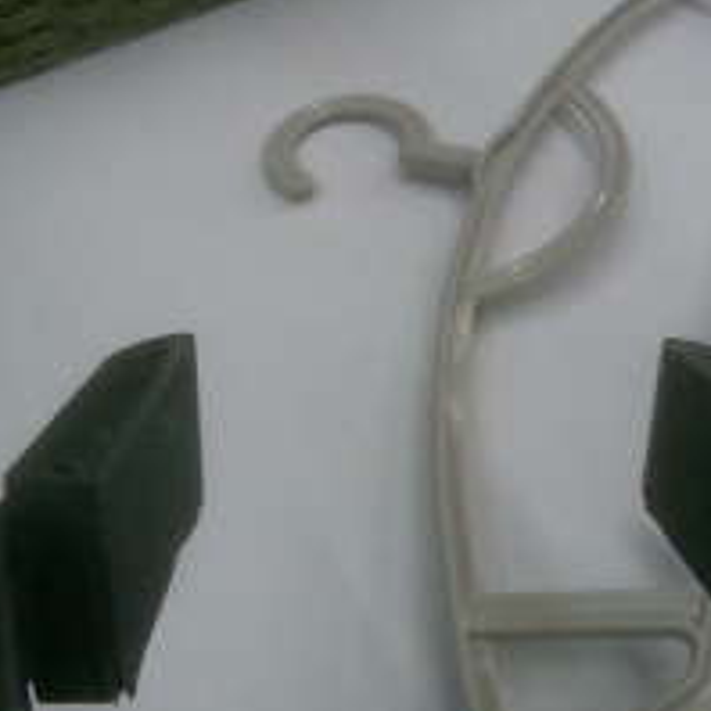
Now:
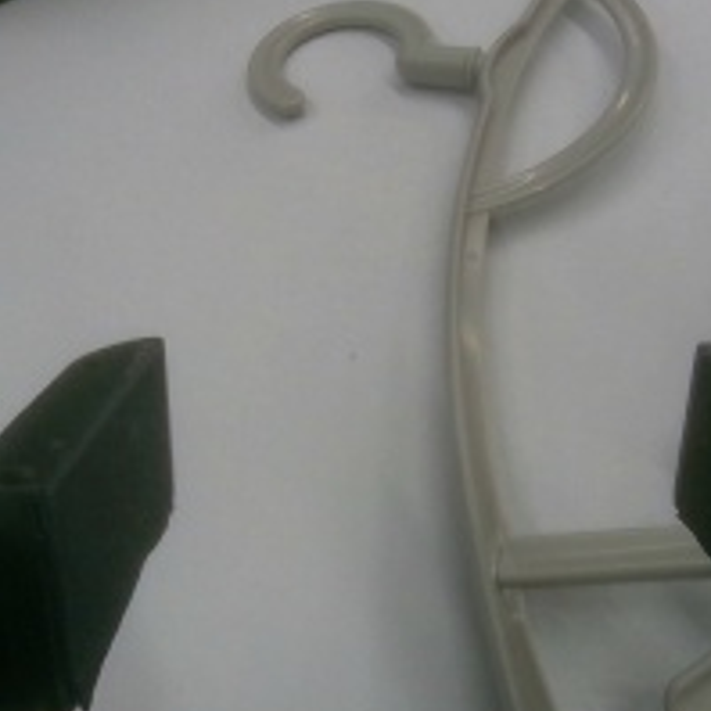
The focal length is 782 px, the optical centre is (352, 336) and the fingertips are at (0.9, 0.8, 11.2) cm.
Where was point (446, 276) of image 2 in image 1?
[435, 354]
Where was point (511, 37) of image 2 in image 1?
[502, 139]
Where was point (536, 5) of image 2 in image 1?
[526, 111]
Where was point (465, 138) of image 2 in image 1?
[457, 228]
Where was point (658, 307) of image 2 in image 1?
[624, 389]
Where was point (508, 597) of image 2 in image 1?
[478, 647]
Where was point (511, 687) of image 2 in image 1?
out of view
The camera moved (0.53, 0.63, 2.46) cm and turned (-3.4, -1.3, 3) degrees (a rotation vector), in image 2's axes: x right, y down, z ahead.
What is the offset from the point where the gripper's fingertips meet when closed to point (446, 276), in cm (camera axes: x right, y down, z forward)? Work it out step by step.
Same point in image 1: (435, 354)
Lens distortion: small
Without the rotation = (435, 354) rotated by (3.4, 1.3, -3) degrees = (453, 303)
Disparity in y = 303 − 276 = 27 px
Pixels from centre = 303 − 336 = -33 px
Depth = (focal length × move down − pixels from centre × move ahead) ÷ disparity = (782 × 0.63 − (-33) × 2.46) ÷ 27 = (492.66 − (-81.18)) ÷ 27 = 573.84 ÷ 27 = 21.3 cm
Right of the camera = (x − centre x) × depth ÷ focal length = (446 − 352) × 21.3 ÷ 782 = 2.6 cm
Down from the camera = (y − centre y) × depth ÷ focal length = (276 − 336) × 21.3 ÷ 782 = -1.6 cm
Offset = (right, down, depth) − fingertips = (2.6, -1.6, 21.3) − (0.9, 0.8, 11.2) = (1.7, -2.4, 10.1) cm
If I closed now, would that point be between the fingertips? no
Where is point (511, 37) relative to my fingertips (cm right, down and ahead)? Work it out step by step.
Same point in image 1: (502, 139)
Lens distortion: small
Without the rotation = (502, 139) rotated by (3.4, 1.3, -3) degrees = (511, 80)
Disparity in y = 80 − 37 = 43 px
Pixels from centre = 80 − 336 = -256 px
Depth = (focal length × move down − pixels from centre × move ahead) ÷ disparity = (782 × 0.63 − (-256) × 2.46) ÷ 43 = (492.66 − (-629.76)) ÷ 43 = 1122.42 ÷ 43 = 26.1 cm
Right of the camera = (x − centre x) × depth ÷ focal length = (511 − 352) × 26.1 ÷ 782 = 5.3 cm
Down from the camera = (y − centre y) × depth ÷ focal length = (37 − 336) × 26.1 ÷ 782 = -10.0 cm
Offset = (right, down, depth) − fingertips = (5.3, -10.0, 26.1) − (0.9, 0.8, 11.2) = (4.4, -10.8, 14.9) cm
If I closed now, would that point be between the fingertips? no
